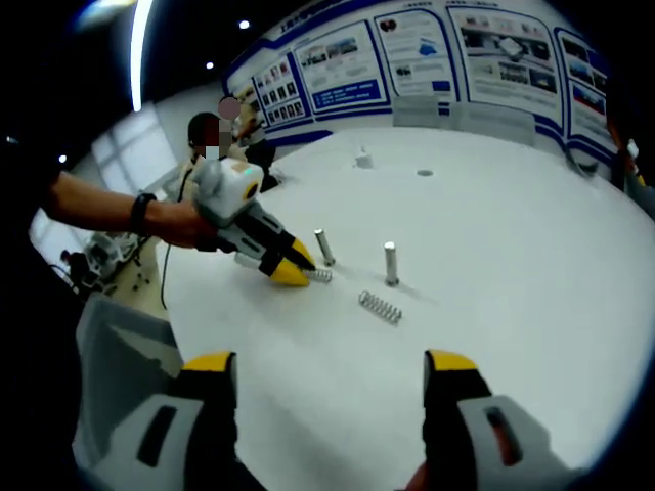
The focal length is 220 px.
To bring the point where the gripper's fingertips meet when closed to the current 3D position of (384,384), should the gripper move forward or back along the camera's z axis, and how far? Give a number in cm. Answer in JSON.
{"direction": "forward", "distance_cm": 4.0}

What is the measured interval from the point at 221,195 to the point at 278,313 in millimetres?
157

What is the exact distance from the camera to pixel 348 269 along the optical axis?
11.30 inches

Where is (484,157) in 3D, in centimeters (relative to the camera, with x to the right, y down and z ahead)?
(45.9, -28.9, 47.5)

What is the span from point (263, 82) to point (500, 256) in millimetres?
3842

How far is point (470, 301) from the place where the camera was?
20.0 cm

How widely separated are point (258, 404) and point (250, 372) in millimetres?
40

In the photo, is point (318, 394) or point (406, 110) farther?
point (406, 110)

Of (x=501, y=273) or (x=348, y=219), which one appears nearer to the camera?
(x=501, y=273)

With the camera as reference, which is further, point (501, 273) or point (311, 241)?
point (311, 241)

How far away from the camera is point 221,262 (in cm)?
38.3

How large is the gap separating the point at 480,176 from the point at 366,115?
219.6cm

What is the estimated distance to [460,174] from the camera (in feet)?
1.373

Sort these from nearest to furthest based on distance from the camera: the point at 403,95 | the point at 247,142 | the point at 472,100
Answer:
the point at 472,100, the point at 403,95, the point at 247,142

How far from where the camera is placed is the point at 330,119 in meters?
2.426

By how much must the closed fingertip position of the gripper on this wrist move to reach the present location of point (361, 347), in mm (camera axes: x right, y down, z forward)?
(27, 33, 75)

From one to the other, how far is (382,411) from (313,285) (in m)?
0.178

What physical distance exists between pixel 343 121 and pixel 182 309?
106.85 inches

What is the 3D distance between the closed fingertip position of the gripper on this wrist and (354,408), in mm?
83

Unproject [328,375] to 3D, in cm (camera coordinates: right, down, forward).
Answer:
(-0.3, 11.9, 18.4)

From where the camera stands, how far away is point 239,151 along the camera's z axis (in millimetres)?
980

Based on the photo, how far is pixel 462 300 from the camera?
0.670 feet

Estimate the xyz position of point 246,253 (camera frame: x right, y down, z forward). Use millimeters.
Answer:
(-99, 0, 237)

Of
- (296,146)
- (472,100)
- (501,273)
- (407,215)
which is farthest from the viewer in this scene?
(296,146)

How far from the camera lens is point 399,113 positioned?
1.595 metres

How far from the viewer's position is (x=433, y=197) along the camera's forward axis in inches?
14.42

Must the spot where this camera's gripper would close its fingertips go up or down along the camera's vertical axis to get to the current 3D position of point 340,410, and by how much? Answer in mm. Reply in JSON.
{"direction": "down", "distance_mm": 79}
